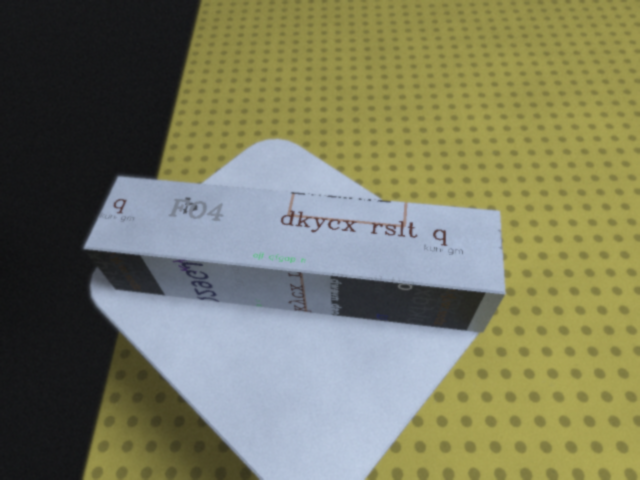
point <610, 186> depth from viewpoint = 44.4 centimetres.
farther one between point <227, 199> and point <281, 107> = Point <281, 107>.
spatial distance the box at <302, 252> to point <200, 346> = 6.7 centimetres.
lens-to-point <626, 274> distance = 39.4 centimetres.
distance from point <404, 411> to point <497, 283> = 6.6 centimetres.
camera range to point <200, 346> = 23.0 centimetres.
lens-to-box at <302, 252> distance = 21.0 centimetres.
